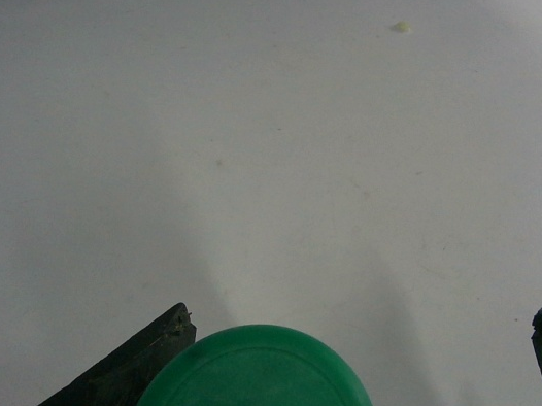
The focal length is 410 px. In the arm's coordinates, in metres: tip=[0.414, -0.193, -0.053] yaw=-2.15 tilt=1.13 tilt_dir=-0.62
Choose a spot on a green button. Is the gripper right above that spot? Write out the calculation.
Green button: at (252, 403)
Spot straight below the gripper: (337, 367)
Gap right in the image ≈ -0.022 m
Gap up in the image ≈ -0.025 m
Image right, in the arm's axes = (cos(yaw), sin(yaw)) = (cos(-2.15), sin(-2.15)) = (-0.547, -0.837)
Image up, in the arm's axes = (-sin(yaw), cos(yaw)) = (0.837, -0.547)
Move = gap right * image right + gap up * image up = -0.022 * (-0.547, -0.837) + (-0.025) * (0.837, -0.547) = (-0.009, 0.032) m
New position = tip + move = (0.414, -0.193) + (-0.009, 0.032) = (0.405, -0.161) m
Length of the move = sqrt((-0.009)^2 + 0.032^2) = 0.033 m
Lined up (within 0.02 m)? 0.033 >= 0.02, so no
